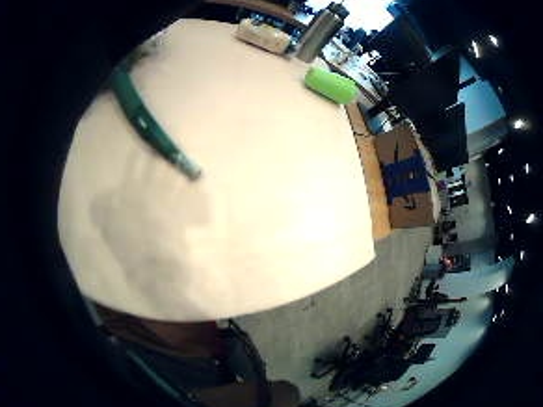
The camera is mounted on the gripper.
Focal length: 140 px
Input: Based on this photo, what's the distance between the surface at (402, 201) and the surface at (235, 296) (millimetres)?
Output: A string stretched from the surface at (402, 201) to the surface at (235, 296) would measure 558 mm.
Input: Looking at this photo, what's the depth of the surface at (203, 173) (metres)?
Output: The z-distance from the camera to the surface at (203, 173) is 0.188 m.
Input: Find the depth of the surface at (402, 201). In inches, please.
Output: Looking through the camera, the surface at (402, 201) is about 15.1 in away.
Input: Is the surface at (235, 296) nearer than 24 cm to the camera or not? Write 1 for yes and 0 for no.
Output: 1
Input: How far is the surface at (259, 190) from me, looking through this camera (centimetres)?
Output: The camera is separated from the surface at (259, 190) by 21.7 cm.
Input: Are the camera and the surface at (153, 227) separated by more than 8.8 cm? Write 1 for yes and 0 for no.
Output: 1
